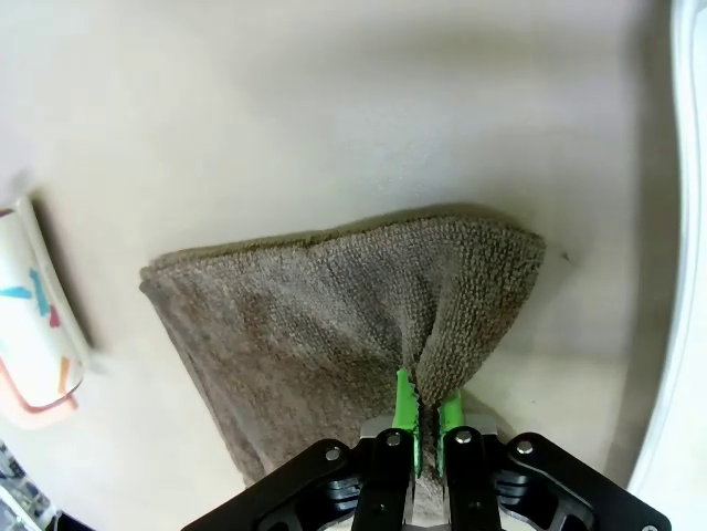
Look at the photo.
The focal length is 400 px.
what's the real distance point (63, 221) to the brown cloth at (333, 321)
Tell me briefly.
Approximately 6.3 inches.
